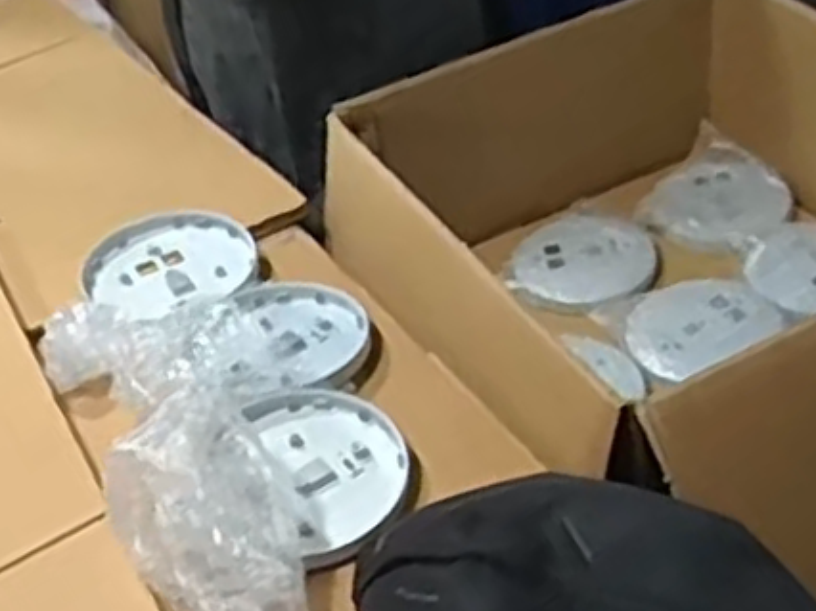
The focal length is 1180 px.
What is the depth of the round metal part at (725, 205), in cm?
119.2
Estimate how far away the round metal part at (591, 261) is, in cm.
114.5
